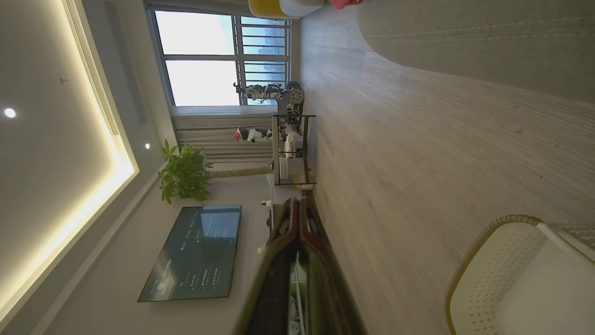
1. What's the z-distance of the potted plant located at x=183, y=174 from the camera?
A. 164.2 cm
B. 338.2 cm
B
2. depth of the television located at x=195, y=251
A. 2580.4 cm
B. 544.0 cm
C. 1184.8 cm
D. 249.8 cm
D
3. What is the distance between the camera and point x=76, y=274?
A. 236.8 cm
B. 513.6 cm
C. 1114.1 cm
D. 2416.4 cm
A
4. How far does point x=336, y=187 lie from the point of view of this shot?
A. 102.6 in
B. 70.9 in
B
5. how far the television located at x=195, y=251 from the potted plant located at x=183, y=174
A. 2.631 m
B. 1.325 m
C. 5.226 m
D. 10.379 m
B
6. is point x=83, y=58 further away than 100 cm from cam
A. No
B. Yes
B
